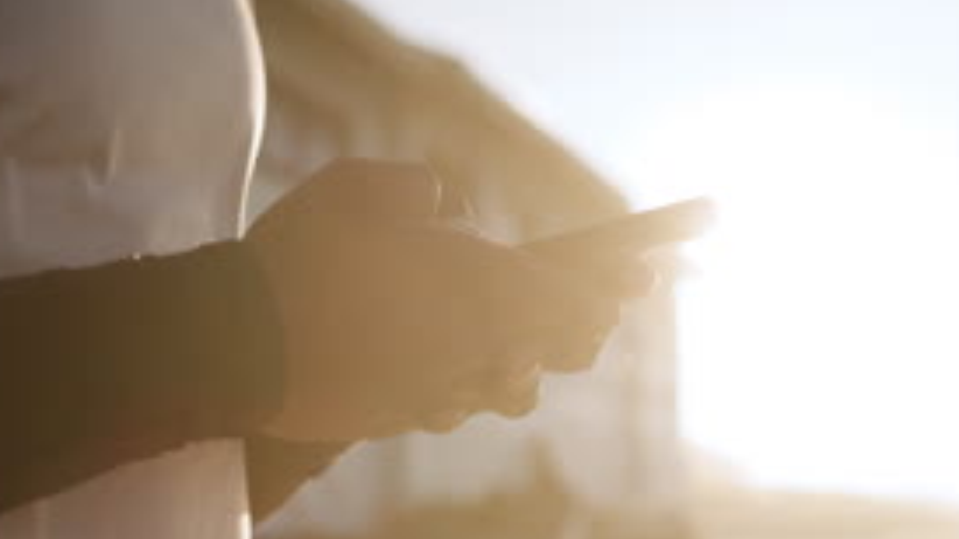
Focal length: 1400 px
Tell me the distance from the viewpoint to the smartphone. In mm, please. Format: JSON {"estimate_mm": 601}
